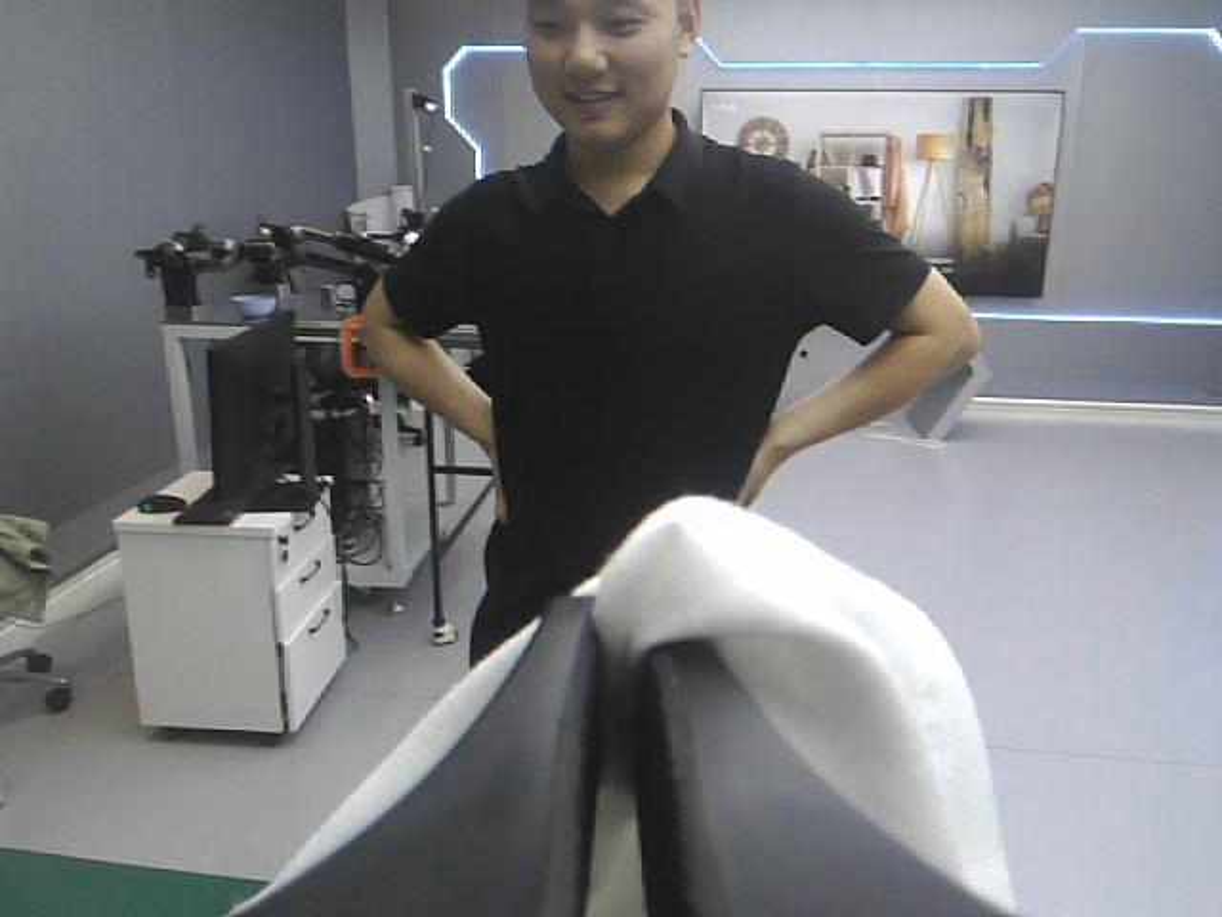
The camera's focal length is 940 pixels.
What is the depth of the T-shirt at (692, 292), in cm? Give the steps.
True span ~ 46.4 cm
Edge pixels: (493, 400), (854, 205)
Span in pixels = sqrt((854 - 493)**2 + (400 - 205)**2) = 410 px
Distance = focal length * true span / span in pixels = 940 * 46.4 / 410 = 106.4 cm
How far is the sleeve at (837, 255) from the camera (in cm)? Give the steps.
True span ~ 11.3 cm
Edge pixels: (800, 301), (868, 218)
Span in pixels = sqrt((868 - 800)**2 + (301 - 218)**2) = 107 px
Distance = focal length * true span / span in pixels = 940 * 11.3 / 107 = 99.3 cm
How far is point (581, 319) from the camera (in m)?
1.03
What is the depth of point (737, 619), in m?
0.11
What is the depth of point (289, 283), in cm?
331.6
